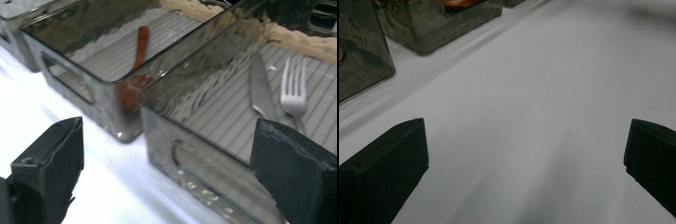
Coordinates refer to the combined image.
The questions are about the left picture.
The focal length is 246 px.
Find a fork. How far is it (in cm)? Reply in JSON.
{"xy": [292, 88], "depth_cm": 26.6}
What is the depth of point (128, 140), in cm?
23.0
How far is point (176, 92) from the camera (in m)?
0.21
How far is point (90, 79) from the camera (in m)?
0.19
